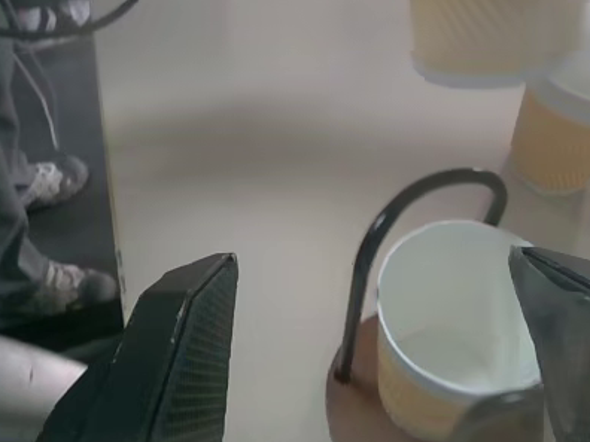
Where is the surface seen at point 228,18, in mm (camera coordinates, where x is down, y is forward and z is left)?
(-163, 471, 53)

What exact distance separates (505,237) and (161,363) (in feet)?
0.66

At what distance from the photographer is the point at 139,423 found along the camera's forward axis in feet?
0.20

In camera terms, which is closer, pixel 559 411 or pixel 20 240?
pixel 559 411

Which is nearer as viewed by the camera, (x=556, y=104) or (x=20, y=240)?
(x=556, y=104)

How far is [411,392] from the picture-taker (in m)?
0.23

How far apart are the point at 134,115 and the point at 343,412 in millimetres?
248

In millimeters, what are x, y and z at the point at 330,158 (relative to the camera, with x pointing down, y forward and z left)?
(-41, 380, -23)

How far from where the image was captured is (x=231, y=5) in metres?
0.48

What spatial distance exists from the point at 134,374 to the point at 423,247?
0.645 feet

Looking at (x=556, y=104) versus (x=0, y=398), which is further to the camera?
(x=0, y=398)

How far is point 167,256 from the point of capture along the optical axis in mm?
338

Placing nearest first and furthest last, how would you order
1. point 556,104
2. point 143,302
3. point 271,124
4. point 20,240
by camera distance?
point 143,302 → point 556,104 → point 271,124 → point 20,240

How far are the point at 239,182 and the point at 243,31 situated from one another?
153 mm

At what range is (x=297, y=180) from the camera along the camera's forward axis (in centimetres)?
37.0

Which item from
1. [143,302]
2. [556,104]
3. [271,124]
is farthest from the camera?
[271,124]

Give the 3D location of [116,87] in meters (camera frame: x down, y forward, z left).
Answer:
(-0.096, 0.424, 0.127)

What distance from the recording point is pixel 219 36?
457mm

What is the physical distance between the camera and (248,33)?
0.46m

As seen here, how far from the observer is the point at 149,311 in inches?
2.97

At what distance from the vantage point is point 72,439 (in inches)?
2.43

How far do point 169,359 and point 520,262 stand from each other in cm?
5.9

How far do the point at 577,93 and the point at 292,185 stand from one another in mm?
171
